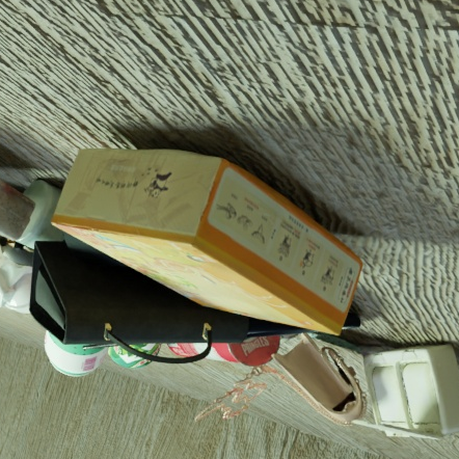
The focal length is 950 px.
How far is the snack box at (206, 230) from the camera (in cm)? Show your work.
Edge pixels: (73, 163), (350, 310)
Real size ~ 23.7 cm
Size in the image = sqrt((350 - 73)**2 + (310 - 163)**2) = 314 px
Depth = focal length * real size / size in the image = 950 * 23.7 / 314 = 71.7 cm
